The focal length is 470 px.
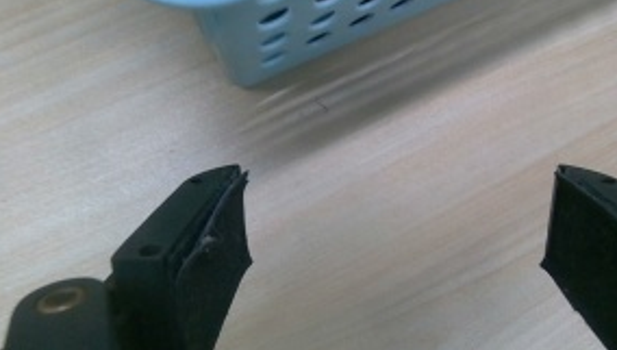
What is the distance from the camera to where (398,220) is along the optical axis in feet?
0.54

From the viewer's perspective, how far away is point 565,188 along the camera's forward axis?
89 millimetres

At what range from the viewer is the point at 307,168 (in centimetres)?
16.4

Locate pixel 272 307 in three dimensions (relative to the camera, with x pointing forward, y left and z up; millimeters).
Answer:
(159, 12, -44)

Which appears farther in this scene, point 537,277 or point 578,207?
point 537,277

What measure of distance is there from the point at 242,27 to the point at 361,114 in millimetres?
68

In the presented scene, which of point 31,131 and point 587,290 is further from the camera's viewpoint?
point 31,131

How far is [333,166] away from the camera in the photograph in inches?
6.50

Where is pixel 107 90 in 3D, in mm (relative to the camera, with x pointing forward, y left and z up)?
(162, 66, 28)

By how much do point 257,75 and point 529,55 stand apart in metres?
0.10

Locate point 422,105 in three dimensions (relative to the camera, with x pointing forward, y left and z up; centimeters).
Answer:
(17.0, -4.2, 2.6)

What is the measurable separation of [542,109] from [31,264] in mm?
184

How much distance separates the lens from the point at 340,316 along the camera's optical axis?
16.0cm

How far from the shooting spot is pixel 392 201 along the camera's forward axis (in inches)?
6.53

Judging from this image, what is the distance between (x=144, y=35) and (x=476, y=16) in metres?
0.12

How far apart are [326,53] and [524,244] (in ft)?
0.33

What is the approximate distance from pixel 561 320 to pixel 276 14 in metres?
0.15

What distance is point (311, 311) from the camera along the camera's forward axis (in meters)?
0.16

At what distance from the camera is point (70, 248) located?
0.512 ft

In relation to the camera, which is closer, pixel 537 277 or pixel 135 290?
pixel 135 290

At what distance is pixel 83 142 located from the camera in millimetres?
159
